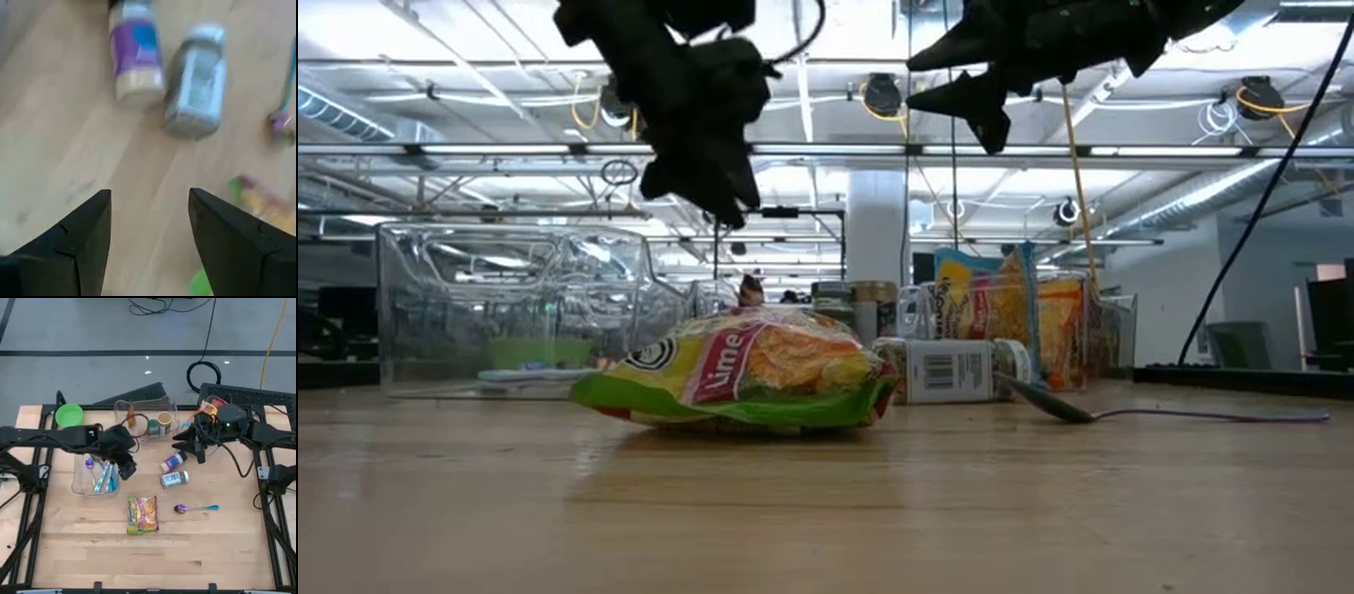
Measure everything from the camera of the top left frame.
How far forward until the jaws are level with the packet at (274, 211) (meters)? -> about 0.099 m
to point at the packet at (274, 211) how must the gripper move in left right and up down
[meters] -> right by 0.118 m and down by 0.071 m
